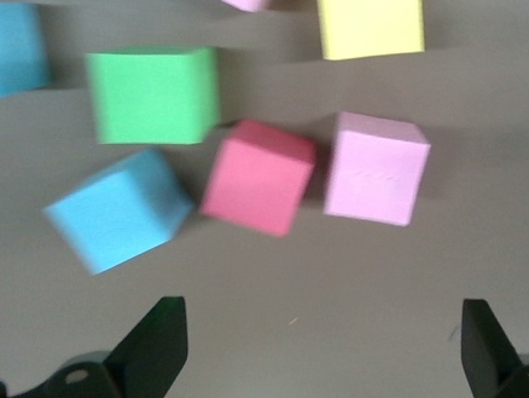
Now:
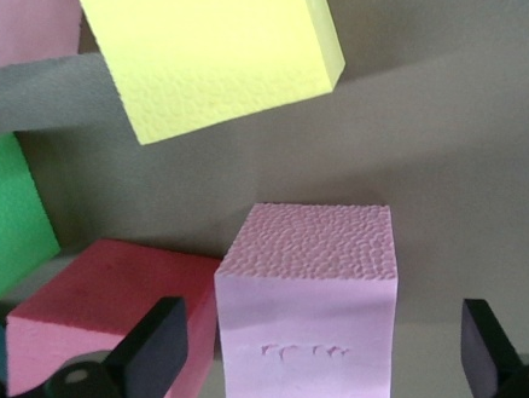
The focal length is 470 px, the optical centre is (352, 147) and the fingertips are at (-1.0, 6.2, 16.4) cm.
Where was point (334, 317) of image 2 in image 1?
[394, 161]
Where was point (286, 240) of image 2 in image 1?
[368, 125]
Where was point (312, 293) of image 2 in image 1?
[387, 146]
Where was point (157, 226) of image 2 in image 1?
[277, 116]
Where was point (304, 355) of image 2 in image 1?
[375, 179]
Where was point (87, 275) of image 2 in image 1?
[253, 131]
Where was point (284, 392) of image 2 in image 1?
[361, 198]
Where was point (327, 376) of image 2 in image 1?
[384, 193]
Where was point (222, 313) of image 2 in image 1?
[341, 151]
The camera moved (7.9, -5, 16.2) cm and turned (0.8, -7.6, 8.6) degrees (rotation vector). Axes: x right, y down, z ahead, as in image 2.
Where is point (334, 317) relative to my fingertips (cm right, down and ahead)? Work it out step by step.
Same point in image 1: (394, 161)
Lens distortion: small
With the camera's turn undone = (394, 161) rotated by (-0.8, 7.6, -8.6) degrees = (460, 157)
Parallax in y = 157 - 317 = -160 px
Pixels from centre = 157 - 147 = 10 px
Depth = (focal length · move down - pixels from centre · move ahead) / parallax = (470 · (-5) - 10 · 16.2) / (-160) = (-2350 - 162) / (-160) = -2512 / (-160) = 15.7 cm
Right of the camera = (x - centre x) · depth / focal length = (334 - 352) · 15.7 / 470 = -0.6 cm
Down from the camera = (y - centre y) · depth / focal length = (317 - 147) · 15.7 / 470 = 5.7 cm
From the fingertips = (right, down, depth) - fingertips = (-0.6, 5.7, 15.7) - (-1.0, 6.2, 16.4) = (0.4, -0.5, -0.7) cm
Between the fingers? yes
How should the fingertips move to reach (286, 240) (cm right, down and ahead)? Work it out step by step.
Same point in image 1: (368, 125)
Lens distortion: small
With the camera's turn undone = (368, 125) rotated by (-0.8, 7.6, -8.6) degrees = (428, 124)
Parallax in x = 428 - 286 = 142 px
Pixels from centre = 428 - 352 = 76 px
Depth = (focal length · move right - pixels from centre · move ahead) / parallax = (470 · 7.9 - 76 · 16.2) / 142 = (3713 - 1231.2) / 142 = 2481.8 / 142 = 17.5 cm
Right of the camera = (x - centre x) · depth / focal length = (286 - 352) · 17.5 / 470 = -2.5 cm
Down from the camera = (y - centre y) · depth / focal length = (240 - 147) · 17.5 / 470 = 3.5 cm
From the fingertips = (right, down, depth) - fingertips = (-2.5, 3.5, 17.5) - (-1.0, 6.2, 16.4) = (-1.5, -2.7, 1.1) cm
Between the fingers? no
